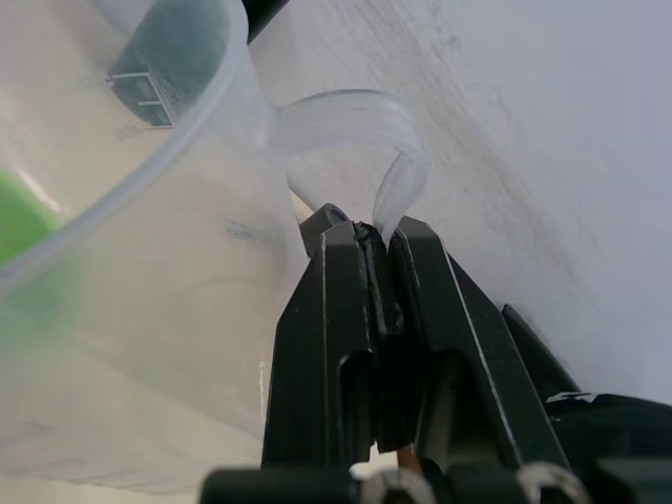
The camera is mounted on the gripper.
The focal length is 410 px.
Given 400 millimetres, is the spot at (x=355, y=58) nearer the camera than that?
Answer: no
Work out how far the spot at (x=361, y=77) is from the spot at (x=532, y=483). (in mm) Roughly is fine.
Answer: 526
Straight-line distance, the spot at (x=417, y=449) to the spot at (x=355, y=58)? (in mm) Roughly is fine.
Answer: 515
